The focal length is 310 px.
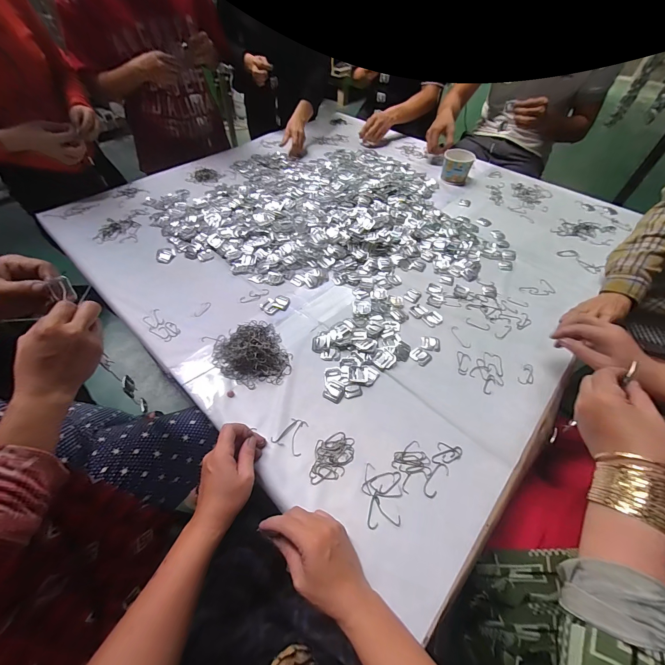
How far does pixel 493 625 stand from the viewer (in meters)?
0.421

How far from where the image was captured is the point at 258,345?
521 mm

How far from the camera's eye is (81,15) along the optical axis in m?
0.934

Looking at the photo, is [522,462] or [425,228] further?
[425,228]

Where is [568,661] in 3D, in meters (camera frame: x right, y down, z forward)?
(0.194, 0.271, 0.251)

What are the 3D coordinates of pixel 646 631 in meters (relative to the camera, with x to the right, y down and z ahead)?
(0.244, 0.232, 0.237)

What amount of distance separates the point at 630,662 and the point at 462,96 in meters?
1.558

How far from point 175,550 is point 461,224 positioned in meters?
0.902

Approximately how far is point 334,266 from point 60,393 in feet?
1.719

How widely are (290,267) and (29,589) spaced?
0.626 m

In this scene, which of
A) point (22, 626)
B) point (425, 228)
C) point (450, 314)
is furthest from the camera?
point (425, 228)

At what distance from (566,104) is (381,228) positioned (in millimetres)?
1066

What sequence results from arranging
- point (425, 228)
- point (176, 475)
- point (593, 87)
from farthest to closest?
point (593, 87) → point (425, 228) → point (176, 475)

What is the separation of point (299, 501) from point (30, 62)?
1.306 metres

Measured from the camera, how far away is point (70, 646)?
0.410 meters

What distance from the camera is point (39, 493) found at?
0.983ft

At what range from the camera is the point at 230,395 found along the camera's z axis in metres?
0.499

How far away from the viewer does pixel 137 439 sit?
0.519m

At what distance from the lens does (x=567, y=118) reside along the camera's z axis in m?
1.145

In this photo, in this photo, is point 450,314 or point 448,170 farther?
point 448,170

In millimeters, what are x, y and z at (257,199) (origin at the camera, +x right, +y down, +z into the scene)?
(-217, -385, 884)

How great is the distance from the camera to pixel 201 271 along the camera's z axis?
2.316 feet

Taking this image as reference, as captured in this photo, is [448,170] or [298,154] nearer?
[448,170]
